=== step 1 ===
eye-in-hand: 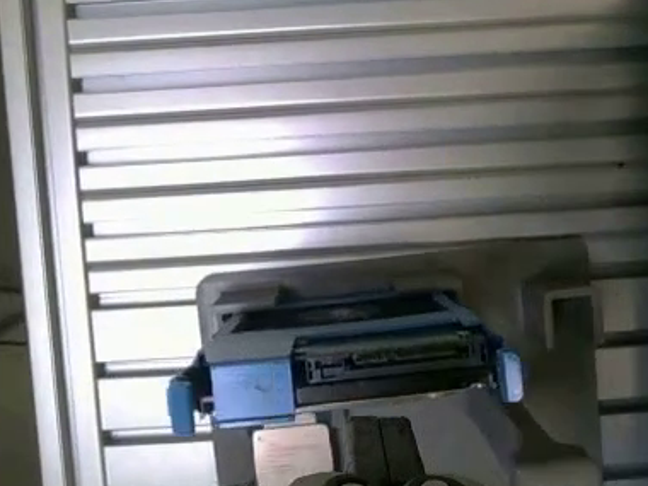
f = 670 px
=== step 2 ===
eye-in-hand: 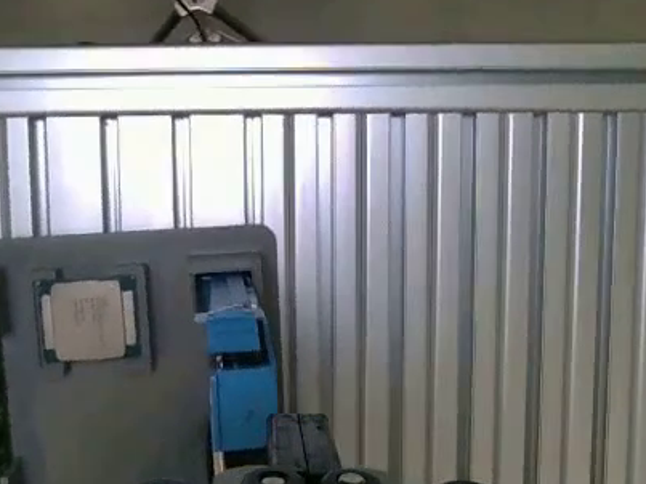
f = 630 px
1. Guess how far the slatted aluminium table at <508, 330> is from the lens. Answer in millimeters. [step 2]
370 mm, roughly.
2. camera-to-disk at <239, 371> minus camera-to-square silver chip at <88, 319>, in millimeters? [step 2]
Something like -126 mm.
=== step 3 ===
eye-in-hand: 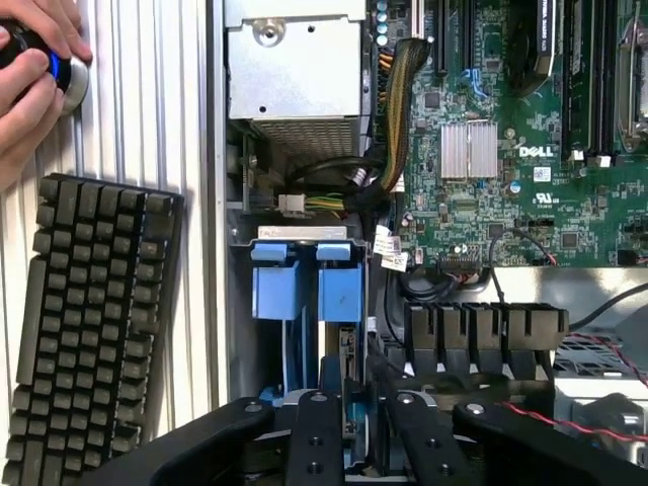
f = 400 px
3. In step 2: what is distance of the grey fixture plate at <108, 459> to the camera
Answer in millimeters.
Approximately 339 mm.
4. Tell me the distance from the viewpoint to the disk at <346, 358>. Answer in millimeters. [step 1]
It's roughly 221 mm from the lens.
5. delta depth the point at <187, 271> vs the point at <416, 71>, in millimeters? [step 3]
The point at <187, 271> is farther by 116 mm.
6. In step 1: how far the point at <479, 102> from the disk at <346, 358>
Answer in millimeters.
197 mm or so.
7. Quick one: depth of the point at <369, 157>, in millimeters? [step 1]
Somewhere near 366 mm.
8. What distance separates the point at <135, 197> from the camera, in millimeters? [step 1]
Approximately 370 mm.
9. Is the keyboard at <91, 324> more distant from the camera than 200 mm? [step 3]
yes
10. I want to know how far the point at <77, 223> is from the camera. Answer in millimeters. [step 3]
The depth is 344 mm.
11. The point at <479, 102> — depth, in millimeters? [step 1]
Around 363 mm.
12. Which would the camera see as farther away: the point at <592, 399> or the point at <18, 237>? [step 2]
The farther one is the point at <592, 399>.
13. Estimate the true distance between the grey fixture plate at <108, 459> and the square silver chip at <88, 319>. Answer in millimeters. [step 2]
It comes to 84 mm.
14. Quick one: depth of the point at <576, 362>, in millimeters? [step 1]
372 mm from the camera.
